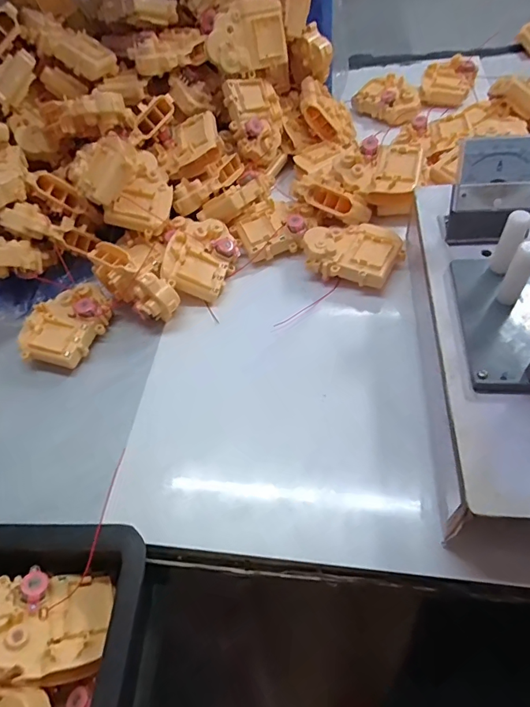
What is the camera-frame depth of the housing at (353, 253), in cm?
45.8
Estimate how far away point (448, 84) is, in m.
0.63
